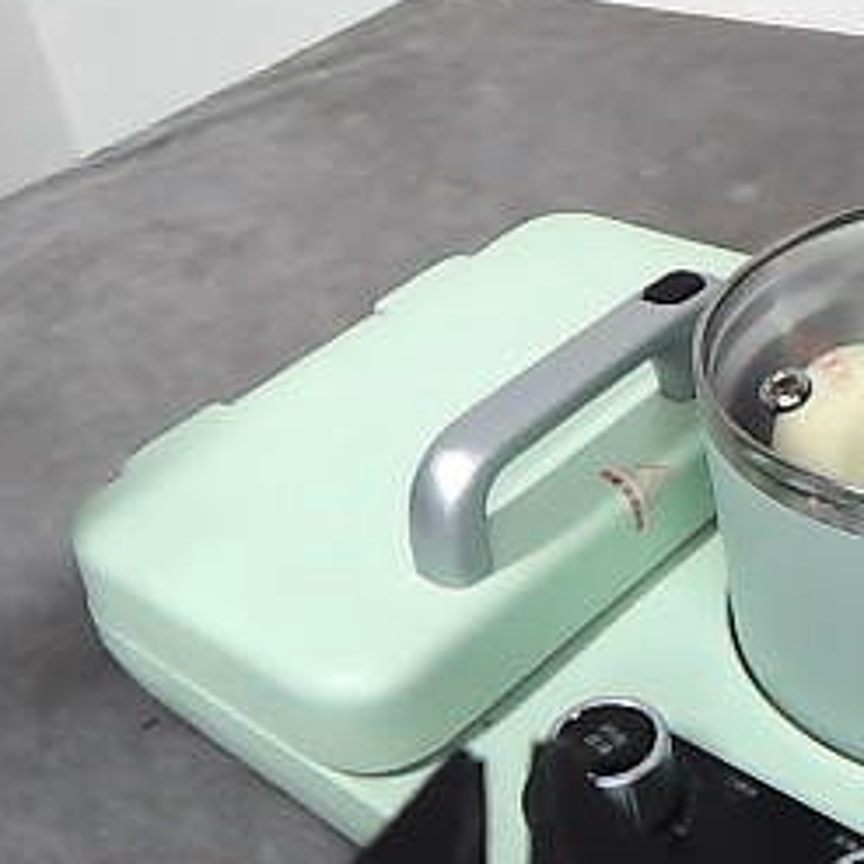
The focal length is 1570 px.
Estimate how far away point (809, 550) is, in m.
0.384
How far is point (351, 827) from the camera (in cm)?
45.8
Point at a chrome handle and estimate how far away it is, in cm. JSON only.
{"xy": [648, 330], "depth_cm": 47.7}
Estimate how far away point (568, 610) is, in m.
0.465
